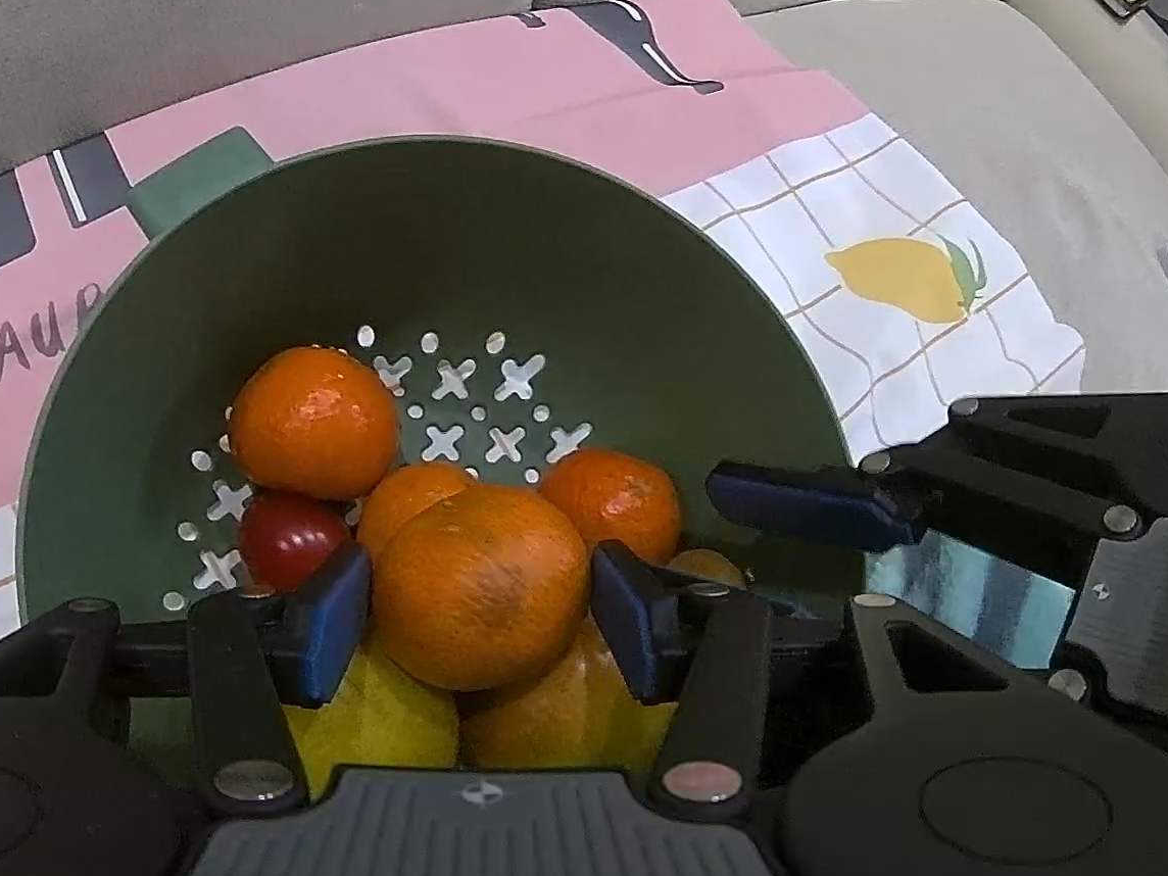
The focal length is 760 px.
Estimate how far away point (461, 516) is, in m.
0.14
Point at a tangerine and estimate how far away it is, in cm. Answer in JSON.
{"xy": [616, 495], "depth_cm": 20.1}
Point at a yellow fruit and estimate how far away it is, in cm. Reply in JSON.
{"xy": [922, 279], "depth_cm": 28.8}
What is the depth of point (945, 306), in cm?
28.3
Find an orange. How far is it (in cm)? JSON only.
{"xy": [485, 582], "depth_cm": 13.2}
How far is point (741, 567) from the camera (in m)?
0.20
